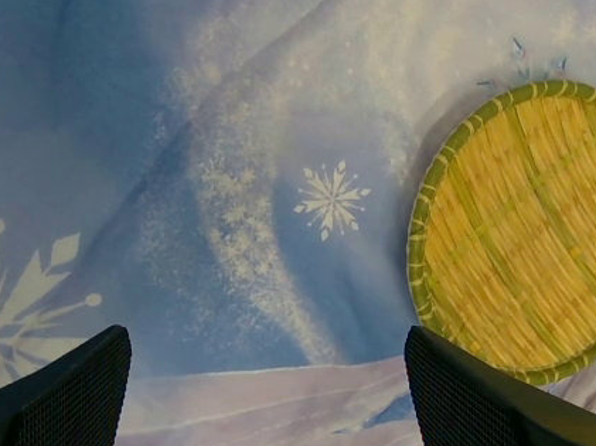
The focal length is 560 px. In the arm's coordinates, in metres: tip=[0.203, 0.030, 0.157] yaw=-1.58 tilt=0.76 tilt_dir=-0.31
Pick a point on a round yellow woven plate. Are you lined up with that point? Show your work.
Round yellow woven plate: at (540, 221)
Going straight down, the gripper lands at: (193, 265)
Error right in the picture ≈ 0.204 m
Error up in the picture ≈ 0.021 m
Picture right, in the arm's axes = (cos(yaw), sin(yaw)) = (cos(-1.58), sin(-1.58)) = (-0.009, -1.000)
Picture up, in the arm's axes = (-sin(yaw), cos(yaw)) = (1.000, -0.009)
Move = error right * picture right + error up * picture up = 0.204 * (-0.009, -1.000) + 0.021 * (1.000, -0.009) = (0.019, -0.204) m
Target = tip + move = (0.203, 0.030) + (0.019, -0.204) = (0.222, -0.174) m
Distance to move = sqrt(0.019^2 + (-0.204)^2) = 0.205 m
Lined up (within 0.02 m)? 0.205 >= 0.02, so no
